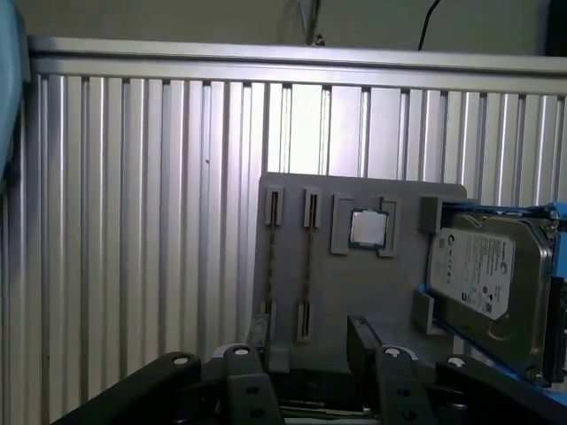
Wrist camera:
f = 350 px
Which is nearest the camera out of the point at (154,19) and the ram at (307,274)? the ram at (307,274)
Which is nearest the camera out of the point at (320,227) and the point at (307,391)? the point at (307,391)
Which is nearest the camera out of the point at (14,349) and the point at (11,128)? the point at (11,128)
dist the grey tray at (354,293) to the ram at (307,274)? 0.051 meters
How far is the grey tray at (354,293) from where the picture was taken? 0.347 meters
Measure the point at (320,227) to the point at (154,19), straight line. 0.732 meters
